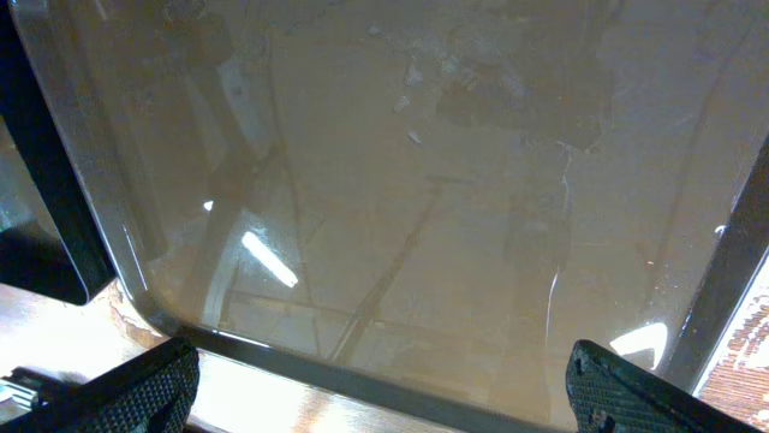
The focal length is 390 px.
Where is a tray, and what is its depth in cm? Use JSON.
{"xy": [419, 179], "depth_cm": 21.2}
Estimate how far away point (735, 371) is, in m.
0.199
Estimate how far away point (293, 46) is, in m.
0.205
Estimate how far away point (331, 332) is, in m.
0.290
